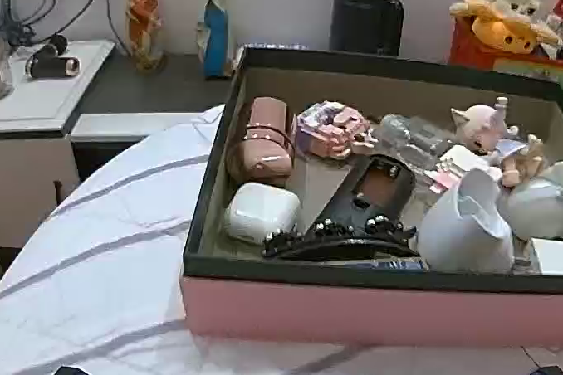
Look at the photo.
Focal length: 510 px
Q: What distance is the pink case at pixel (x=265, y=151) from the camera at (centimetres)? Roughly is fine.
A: 33 centimetres.
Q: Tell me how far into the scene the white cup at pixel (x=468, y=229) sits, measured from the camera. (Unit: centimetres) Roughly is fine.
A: 26 centimetres.
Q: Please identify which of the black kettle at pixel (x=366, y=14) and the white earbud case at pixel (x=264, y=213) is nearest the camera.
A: The white earbud case.
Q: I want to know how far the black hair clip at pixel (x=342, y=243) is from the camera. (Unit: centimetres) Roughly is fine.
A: 30 centimetres.
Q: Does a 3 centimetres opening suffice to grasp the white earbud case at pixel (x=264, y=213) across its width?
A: No.
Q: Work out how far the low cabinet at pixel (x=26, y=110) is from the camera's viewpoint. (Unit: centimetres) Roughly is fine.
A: 92 centimetres.
